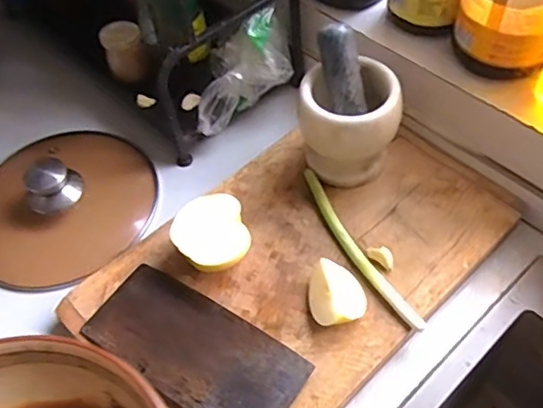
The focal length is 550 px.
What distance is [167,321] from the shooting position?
56.2 centimetres

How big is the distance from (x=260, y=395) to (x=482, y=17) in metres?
0.44

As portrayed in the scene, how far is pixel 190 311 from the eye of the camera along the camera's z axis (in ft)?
1.87

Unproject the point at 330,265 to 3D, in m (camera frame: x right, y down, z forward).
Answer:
(0.062, 0.064, 0.567)

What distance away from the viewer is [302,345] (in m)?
0.54

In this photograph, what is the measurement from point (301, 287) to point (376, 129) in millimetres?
186

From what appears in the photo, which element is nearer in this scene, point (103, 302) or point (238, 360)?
point (238, 360)

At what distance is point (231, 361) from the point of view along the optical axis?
0.53 m

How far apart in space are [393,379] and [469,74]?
1.197 ft

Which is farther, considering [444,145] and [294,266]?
[444,145]

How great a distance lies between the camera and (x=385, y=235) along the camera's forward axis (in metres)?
0.61

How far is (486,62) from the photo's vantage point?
611 mm

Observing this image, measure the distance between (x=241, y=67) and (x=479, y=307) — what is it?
40.1 cm

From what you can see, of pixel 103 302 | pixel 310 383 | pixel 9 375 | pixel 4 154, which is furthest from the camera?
pixel 4 154

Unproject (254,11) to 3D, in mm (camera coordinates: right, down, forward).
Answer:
(-21, -235, 666)

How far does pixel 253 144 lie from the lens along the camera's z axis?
0.76 m

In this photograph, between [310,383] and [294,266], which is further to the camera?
[294,266]

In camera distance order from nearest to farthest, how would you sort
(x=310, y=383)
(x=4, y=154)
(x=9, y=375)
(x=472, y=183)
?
(x=9, y=375) < (x=310, y=383) < (x=472, y=183) < (x=4, y=154)

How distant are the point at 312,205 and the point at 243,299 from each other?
142mm

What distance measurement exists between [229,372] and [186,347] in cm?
5.3

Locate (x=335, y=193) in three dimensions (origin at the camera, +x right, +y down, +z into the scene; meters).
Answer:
(0.077, -0.012, 0.654)

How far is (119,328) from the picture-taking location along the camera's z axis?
55.6cm

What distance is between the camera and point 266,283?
0.59 meters
